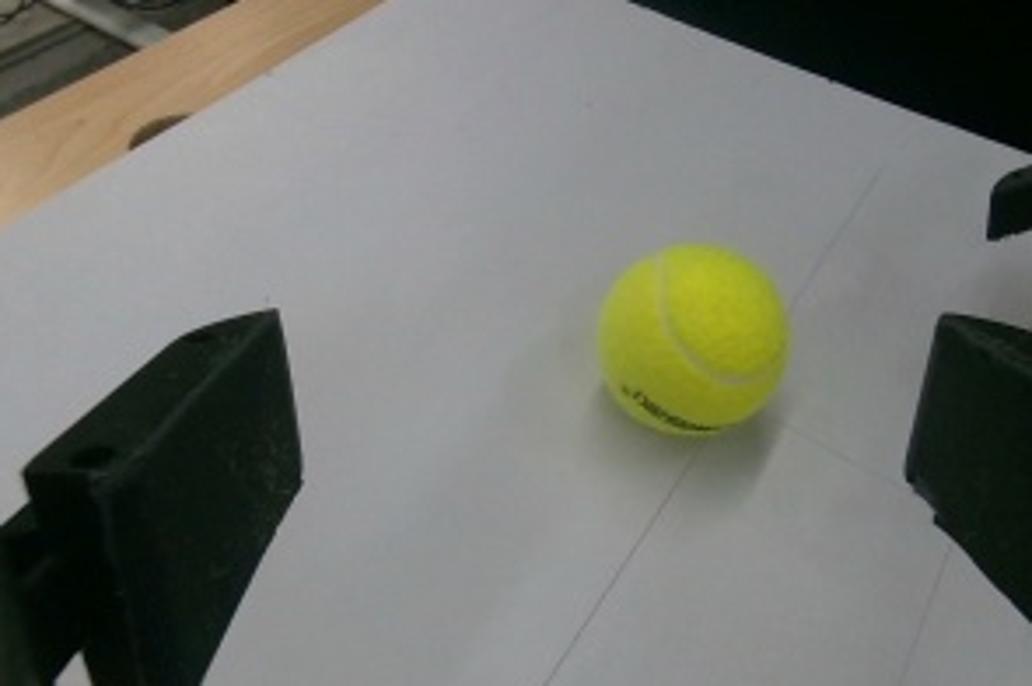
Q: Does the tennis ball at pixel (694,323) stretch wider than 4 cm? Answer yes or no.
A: yes
